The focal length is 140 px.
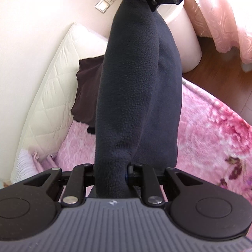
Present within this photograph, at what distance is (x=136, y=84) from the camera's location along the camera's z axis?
101mm

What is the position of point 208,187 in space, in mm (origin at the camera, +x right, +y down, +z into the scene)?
(49, 35, 69)

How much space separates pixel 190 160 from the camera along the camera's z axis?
0.402m

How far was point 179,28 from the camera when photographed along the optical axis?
0.591 m

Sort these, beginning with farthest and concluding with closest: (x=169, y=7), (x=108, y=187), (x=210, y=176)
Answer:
1. (x=169, y=7)
2. (x=210, y=176)
3. (x=108, y=187)

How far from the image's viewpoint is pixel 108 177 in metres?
0.095

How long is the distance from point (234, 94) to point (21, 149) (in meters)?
1.475

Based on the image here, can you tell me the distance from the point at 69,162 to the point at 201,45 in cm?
132.1

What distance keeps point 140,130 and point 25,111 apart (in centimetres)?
91.8

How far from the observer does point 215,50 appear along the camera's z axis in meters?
0.852

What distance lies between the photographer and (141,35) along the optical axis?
3.77 inches

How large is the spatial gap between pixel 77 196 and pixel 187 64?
1062 mm

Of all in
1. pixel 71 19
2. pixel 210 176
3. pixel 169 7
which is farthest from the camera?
pixel 71 19

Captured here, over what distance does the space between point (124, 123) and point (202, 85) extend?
3.364 feet

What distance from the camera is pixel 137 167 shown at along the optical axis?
0.106 m

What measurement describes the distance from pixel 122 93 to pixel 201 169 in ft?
1.247

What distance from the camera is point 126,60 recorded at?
100mm

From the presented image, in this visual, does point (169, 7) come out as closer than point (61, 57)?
Yes

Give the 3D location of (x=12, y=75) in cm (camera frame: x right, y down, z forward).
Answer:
(-63.6, -29.2, 59.9)

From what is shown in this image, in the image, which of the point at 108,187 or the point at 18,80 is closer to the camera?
the point at 108,187

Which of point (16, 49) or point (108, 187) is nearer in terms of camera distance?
point (108, 187)

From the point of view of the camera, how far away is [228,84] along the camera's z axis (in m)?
0.779

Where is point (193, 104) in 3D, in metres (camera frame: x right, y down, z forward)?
(0.214, -0.068, 0.418)
